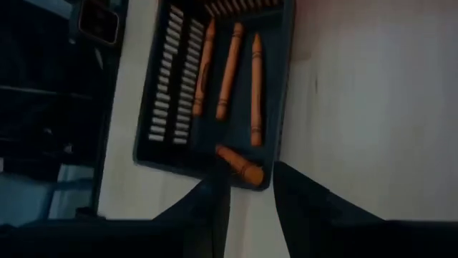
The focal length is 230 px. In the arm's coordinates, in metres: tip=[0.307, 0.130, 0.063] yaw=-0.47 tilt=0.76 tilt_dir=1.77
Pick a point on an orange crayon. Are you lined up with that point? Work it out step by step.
Orange crayon: at (241, 165)
Going straight down, the gripper lands at: (295, 173)
Error right in the image ≈ -0.024 m
Error up in the image ≈ 0.005 m
Image right, in the arm's axes = (cos(yaw), sin(yaw)) = (cos(-0.47), sin(-0.47)) = (0.892, -0.453)
Image up, in the arm's axes = (-sin(yaw), cos(yaw)) = (0.453, 0.892)
Move = error right × image right + error up × image up = -0.024 × (0.892, -0.453) + 0.005 × (0.453, 0.892) = (-0.019, 0.015) m
Target = tip + move = (0.307, 0.130) + (-0.019, 0.015) = (0.288, 0.145) m
Distance to move = √((-0.019)² + 0.015²) = 0.024 m
Lined up (within 0.02 m)? 0.024 ≥ 0.02, so no
